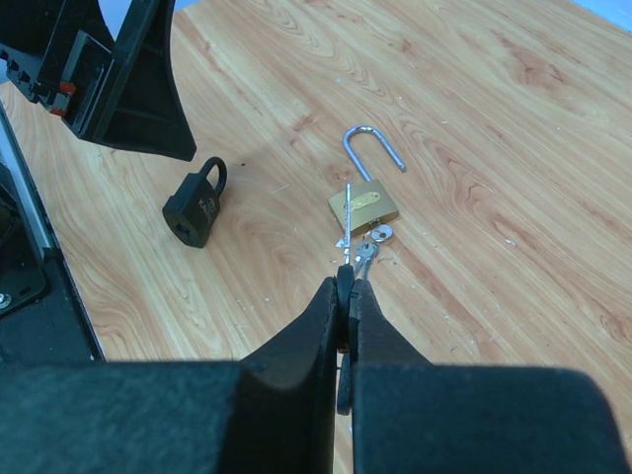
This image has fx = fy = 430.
Which would a vertical shutter slit moving right-to-left across the frame expose last, the shackle @ (362, 128) or the black padlock @ (191, 207)?
Answer: the black padlock
If a visual-servo error is the shackle @ (362, 128)'s pixel position minus the black padlock @ (191, 207)'s, does the x part of that error point right or left?
Answer: right
